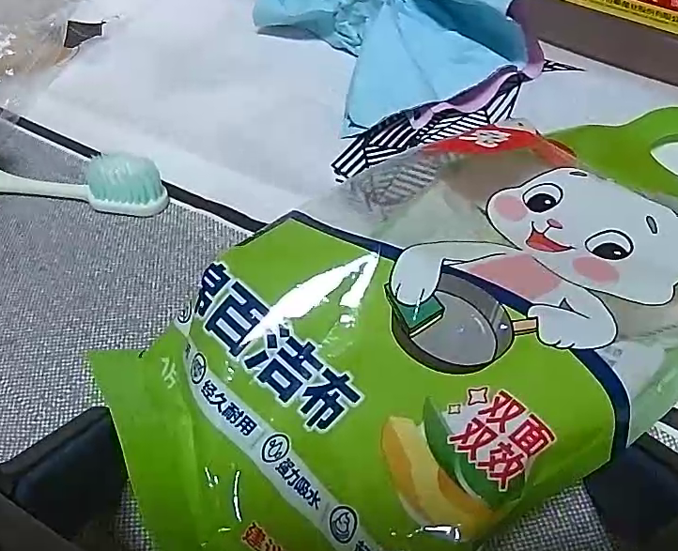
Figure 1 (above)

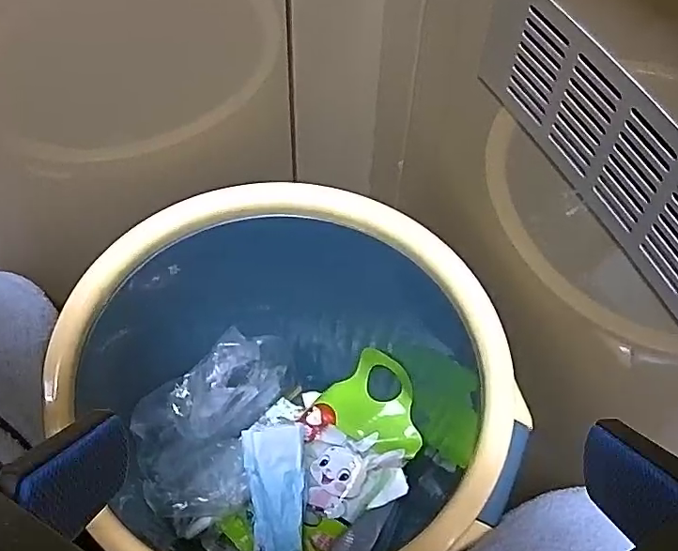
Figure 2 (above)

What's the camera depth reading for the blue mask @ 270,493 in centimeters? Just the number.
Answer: 52
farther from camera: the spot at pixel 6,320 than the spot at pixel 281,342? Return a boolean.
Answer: false
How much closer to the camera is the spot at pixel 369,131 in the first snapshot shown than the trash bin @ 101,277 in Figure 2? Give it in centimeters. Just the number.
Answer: 19
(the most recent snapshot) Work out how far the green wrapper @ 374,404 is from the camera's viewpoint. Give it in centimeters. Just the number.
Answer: 58
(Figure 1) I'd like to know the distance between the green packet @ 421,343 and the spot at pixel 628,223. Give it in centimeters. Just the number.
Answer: 5
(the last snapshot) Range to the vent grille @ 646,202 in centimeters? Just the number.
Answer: 29
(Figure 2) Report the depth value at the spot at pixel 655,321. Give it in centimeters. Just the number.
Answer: 32
